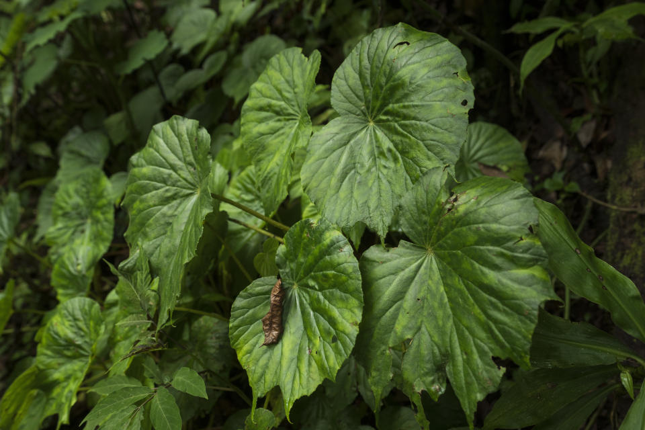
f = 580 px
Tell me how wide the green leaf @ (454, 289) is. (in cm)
It measures about 13.1 cm.
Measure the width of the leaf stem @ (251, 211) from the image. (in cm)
My estimate is 0.3 cm.
